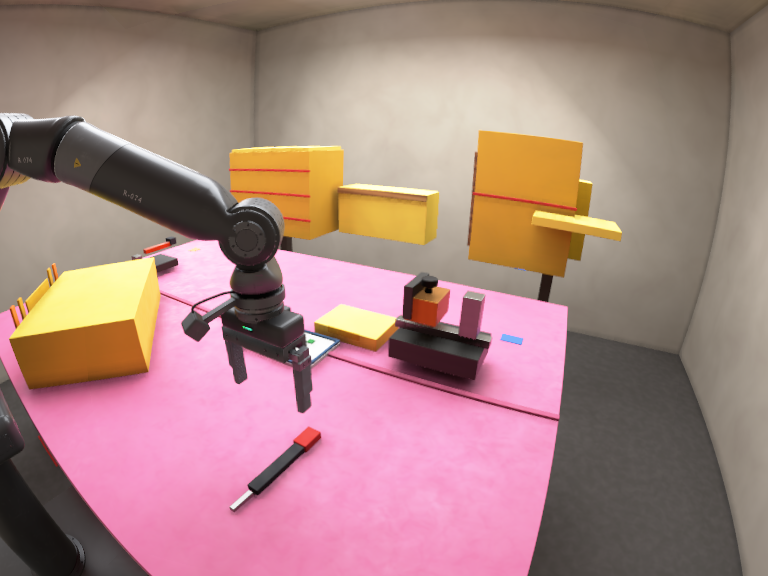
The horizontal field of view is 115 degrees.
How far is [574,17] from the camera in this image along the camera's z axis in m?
1.863

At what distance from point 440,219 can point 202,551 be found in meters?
2.647

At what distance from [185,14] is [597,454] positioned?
392.8cm

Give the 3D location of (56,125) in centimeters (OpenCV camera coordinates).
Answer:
(-38.3, -19.0, 30.2)

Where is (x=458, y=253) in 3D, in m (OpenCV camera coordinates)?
(0.558, -0.259, 2.825)

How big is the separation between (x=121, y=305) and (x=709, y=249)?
3.091 m

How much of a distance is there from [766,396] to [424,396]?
5.318ft

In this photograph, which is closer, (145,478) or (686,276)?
(145,478)

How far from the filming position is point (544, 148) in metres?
1.320

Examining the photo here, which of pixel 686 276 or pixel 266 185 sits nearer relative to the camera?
pixel 266 185

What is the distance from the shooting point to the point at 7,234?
1.514 m

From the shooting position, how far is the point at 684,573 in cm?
80.3

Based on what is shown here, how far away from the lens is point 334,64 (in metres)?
2.734

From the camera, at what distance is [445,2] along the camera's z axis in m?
2.194

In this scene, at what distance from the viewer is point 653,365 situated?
83.95 inches

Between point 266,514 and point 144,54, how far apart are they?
3.034 meters

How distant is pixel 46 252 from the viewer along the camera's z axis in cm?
179.9

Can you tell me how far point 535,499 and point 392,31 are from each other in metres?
2.986

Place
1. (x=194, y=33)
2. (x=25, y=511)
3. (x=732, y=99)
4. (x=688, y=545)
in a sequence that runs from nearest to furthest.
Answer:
(x=25, y=511), (x=688, y=545), (x=732, y=99), (x=194, y=33)

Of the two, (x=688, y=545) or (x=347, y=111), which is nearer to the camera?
(x=688, y=545)

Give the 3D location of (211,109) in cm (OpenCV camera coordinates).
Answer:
(-147.0, -152.1, 279.0)

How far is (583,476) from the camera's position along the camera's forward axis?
1.355m

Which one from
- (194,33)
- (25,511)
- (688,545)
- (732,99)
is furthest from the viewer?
(194,33)
